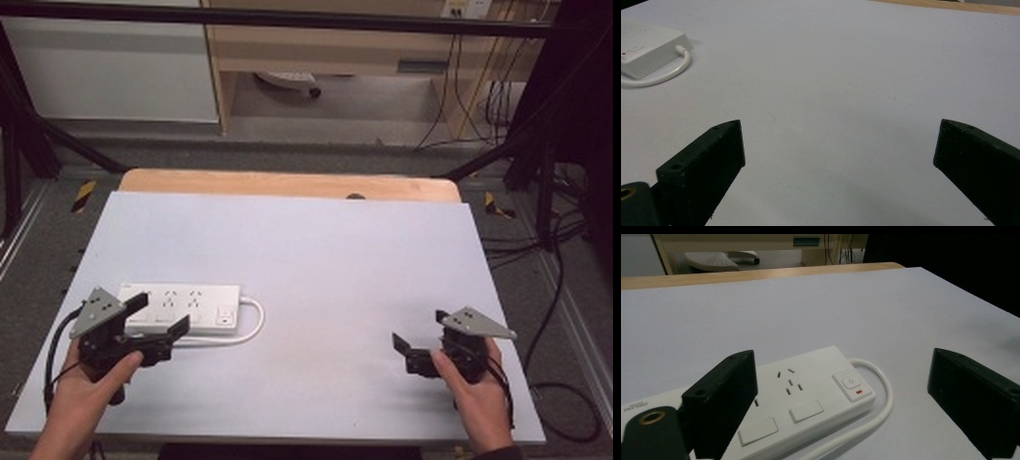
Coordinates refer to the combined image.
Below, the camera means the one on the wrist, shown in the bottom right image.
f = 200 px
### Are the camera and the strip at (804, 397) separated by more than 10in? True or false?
False.

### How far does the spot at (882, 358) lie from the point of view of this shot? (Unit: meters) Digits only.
0.292

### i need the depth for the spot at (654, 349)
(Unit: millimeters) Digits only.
246

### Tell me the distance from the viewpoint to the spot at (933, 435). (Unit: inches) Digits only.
8.4

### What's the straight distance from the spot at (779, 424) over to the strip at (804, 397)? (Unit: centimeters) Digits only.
3.5

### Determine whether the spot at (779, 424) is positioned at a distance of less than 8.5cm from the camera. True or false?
False.

